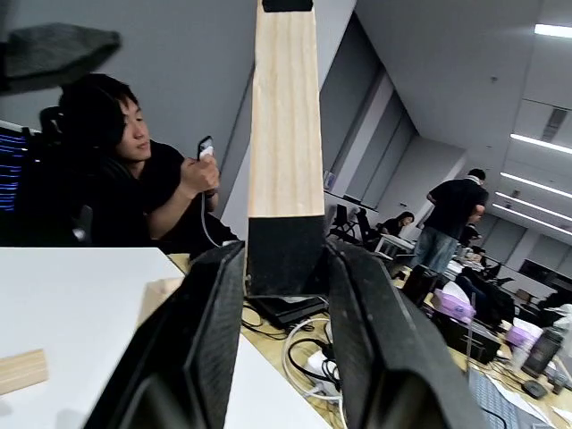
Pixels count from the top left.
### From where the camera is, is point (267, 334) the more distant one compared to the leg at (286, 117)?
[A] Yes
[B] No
[A]

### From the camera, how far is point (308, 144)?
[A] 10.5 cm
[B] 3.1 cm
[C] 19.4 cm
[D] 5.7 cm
[A]

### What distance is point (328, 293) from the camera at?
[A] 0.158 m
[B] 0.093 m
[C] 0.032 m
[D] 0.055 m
[B]

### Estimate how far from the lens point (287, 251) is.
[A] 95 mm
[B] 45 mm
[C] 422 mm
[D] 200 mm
[A]

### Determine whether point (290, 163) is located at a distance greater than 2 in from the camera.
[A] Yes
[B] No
[A]

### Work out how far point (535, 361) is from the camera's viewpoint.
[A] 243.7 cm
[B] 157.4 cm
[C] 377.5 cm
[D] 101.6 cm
[D]

